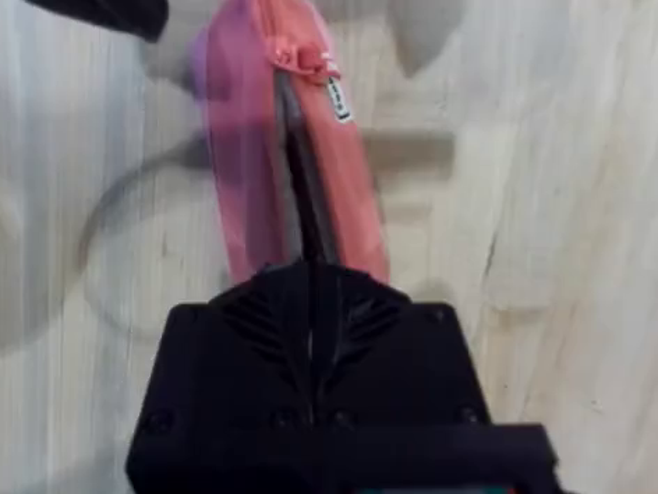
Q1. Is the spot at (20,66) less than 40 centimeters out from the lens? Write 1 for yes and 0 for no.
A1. 1

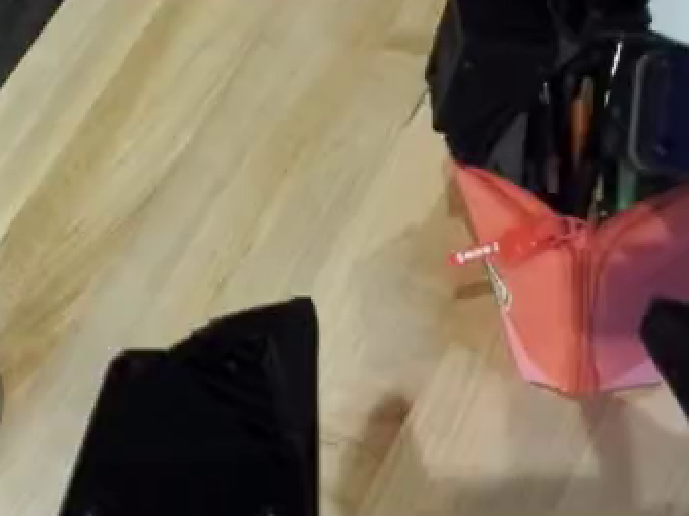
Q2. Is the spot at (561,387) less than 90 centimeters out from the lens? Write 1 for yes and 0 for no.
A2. 1

